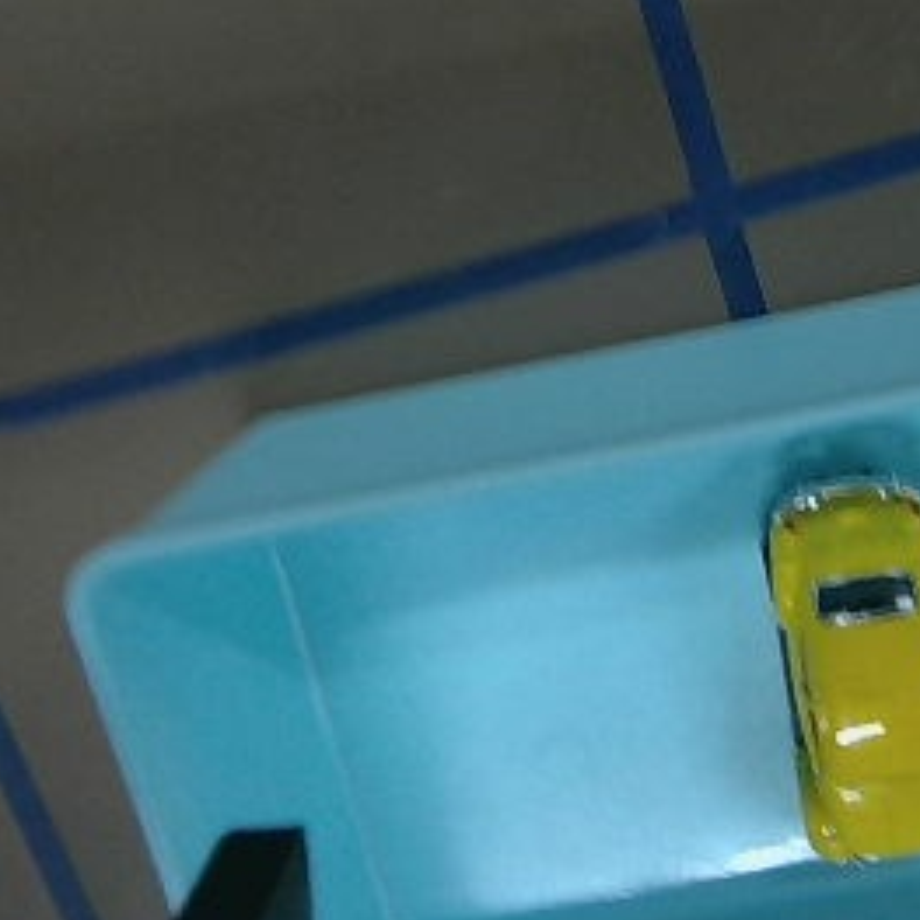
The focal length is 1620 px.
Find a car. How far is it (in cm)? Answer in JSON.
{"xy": [851, 543], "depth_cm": 41.3}
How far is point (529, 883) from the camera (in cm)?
46.8
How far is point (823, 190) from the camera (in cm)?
41.8
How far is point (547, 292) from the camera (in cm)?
42.6
